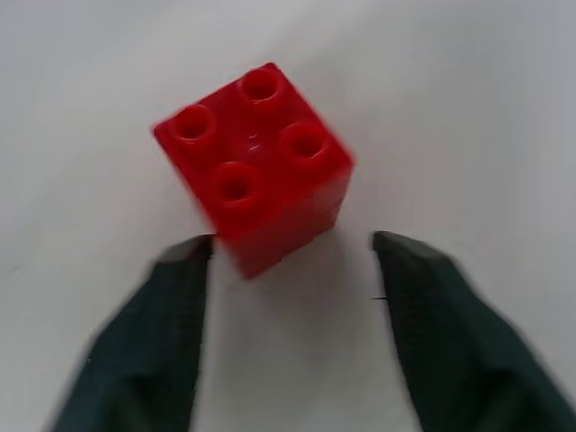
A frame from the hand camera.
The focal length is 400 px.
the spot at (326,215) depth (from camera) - 9.8 centimetres
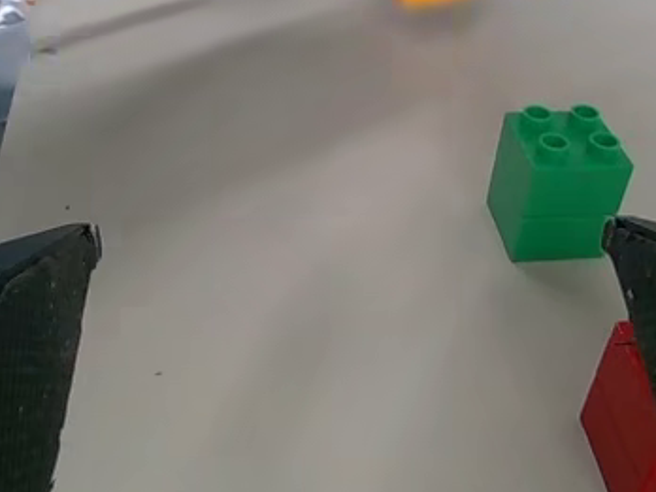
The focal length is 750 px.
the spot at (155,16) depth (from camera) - 36.0 centimetres
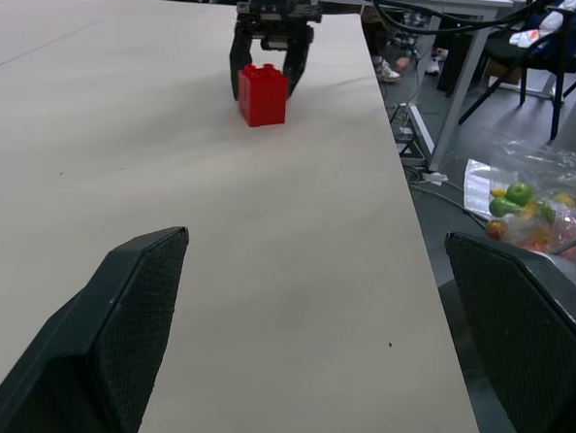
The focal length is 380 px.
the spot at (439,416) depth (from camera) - 13.3 centimetres
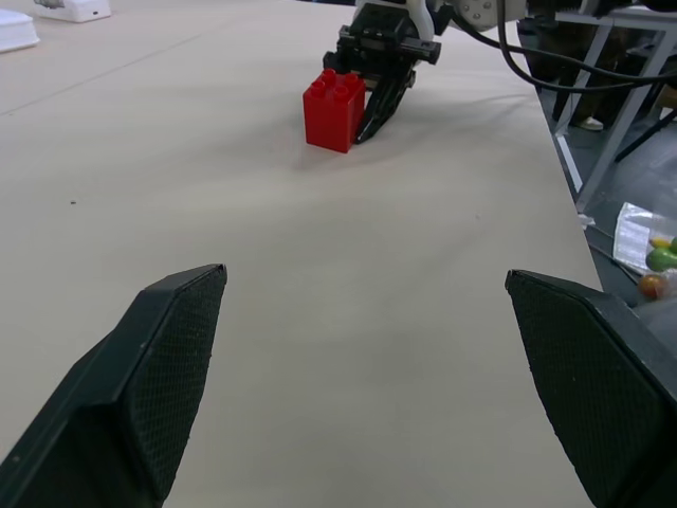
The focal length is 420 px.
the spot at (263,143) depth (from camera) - 29.7 centimetres
